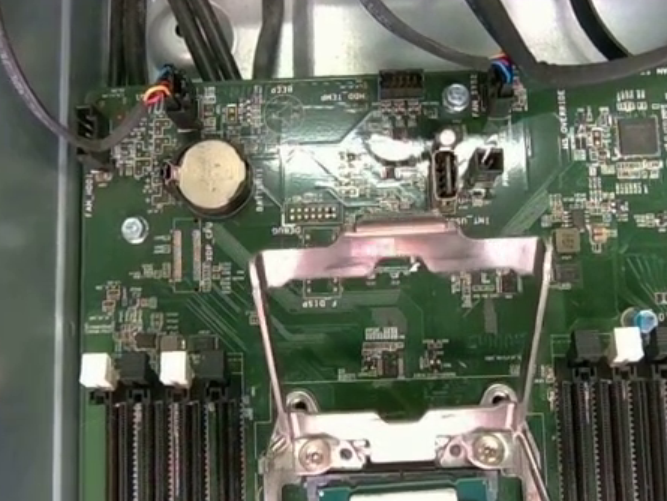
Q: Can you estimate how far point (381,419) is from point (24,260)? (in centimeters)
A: The distance is about 10.1 centimetres.
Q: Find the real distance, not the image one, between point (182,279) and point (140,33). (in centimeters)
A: ~8.8 centimetres
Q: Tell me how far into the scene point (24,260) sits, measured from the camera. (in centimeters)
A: Roughly 15.4 centimetres.
